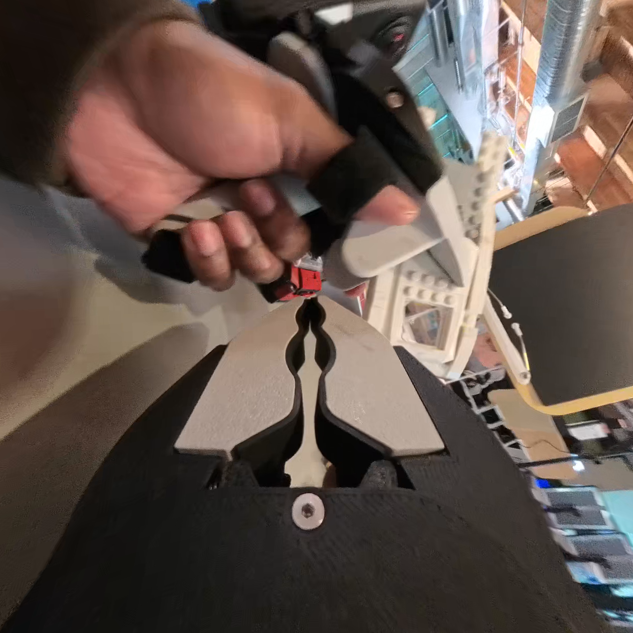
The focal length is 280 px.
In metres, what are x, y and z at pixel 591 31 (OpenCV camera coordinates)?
(2.477, -2.570, 2.566)

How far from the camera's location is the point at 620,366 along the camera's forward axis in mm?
455

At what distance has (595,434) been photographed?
4.543 meters

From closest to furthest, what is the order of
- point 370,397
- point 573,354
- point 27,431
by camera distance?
1. point 370,397
2. point 27,431
3. point 573,354

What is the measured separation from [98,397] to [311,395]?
154 mm

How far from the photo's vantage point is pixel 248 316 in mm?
217

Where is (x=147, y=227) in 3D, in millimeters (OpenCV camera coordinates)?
(-75, -40, 124)

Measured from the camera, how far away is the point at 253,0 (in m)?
0.126

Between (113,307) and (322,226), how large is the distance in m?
0.114

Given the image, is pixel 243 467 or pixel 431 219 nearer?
pixel 243 467

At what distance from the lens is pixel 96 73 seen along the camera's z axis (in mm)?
90

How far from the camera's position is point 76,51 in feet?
0.278

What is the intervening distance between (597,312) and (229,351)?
63.6 cm

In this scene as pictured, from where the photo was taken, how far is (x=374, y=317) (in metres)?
0.147

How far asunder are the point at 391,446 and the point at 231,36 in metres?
0.180

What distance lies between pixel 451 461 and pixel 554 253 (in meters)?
0.623

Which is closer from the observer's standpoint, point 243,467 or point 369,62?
point 243,467

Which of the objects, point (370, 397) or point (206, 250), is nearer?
point (370, 397)

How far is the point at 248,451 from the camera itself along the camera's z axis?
0.213 ft

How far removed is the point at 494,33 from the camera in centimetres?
454.4

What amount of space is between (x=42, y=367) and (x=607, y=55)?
18.823 feet

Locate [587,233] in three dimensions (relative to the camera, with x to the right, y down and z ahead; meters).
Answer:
(0.485, -0.149, 0.509)

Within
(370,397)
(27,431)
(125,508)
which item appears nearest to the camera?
(125,508)
